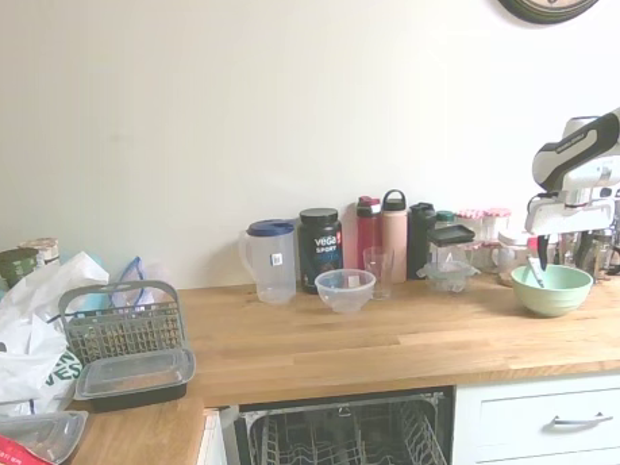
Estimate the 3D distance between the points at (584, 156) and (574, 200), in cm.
24.2
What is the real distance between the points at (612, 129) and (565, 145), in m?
0.116
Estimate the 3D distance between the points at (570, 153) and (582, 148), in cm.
3.5
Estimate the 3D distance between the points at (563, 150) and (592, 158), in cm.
6.5
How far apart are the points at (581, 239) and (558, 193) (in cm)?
14.8
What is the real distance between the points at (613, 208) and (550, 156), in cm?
28.4
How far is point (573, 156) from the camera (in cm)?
97.6
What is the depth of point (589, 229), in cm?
124.2
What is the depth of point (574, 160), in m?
0.973
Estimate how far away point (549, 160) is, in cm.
104.4
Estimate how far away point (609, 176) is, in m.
1.050
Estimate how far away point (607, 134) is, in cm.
88.9
